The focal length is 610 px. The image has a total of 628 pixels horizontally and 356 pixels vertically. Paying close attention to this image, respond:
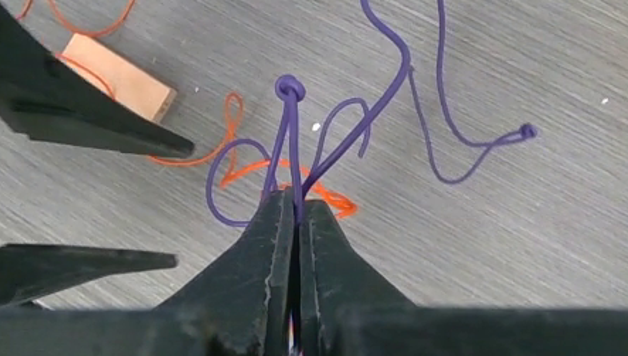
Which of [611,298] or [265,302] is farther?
[611,298]

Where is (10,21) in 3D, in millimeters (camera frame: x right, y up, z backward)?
(-95, 49, -187)

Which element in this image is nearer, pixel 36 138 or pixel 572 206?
pixel 36 138

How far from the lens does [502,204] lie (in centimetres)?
37.0

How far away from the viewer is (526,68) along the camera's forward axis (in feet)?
1.21

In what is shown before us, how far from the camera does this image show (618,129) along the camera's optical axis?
36.2 centimetres

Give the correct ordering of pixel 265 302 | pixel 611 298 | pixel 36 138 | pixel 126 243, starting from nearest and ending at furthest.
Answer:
pixel 265 302 → pixel 36 138 → pixel 611 298 → pixel 126 243

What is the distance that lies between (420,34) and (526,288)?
0.17 meters

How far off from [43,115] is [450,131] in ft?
0.78

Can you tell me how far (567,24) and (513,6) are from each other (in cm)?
3.4

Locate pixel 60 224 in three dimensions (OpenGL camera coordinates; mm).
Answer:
(-166, -30, -401)

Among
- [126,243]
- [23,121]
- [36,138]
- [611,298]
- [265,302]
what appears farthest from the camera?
[126,243]

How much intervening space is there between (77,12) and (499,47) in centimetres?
27.4

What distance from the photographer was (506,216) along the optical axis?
14.56 inches

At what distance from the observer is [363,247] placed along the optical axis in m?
0.38

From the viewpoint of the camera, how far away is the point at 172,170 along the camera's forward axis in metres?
0.39

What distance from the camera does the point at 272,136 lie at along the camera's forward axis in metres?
0.39

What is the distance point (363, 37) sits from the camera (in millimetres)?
378

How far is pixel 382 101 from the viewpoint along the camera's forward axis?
0.37 metres

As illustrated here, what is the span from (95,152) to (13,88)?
20.7 centimetres

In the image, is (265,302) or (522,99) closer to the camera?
(265,302)

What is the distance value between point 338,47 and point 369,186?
89 mm

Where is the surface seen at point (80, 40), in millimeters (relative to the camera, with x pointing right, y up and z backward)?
(-149, 88, -383)
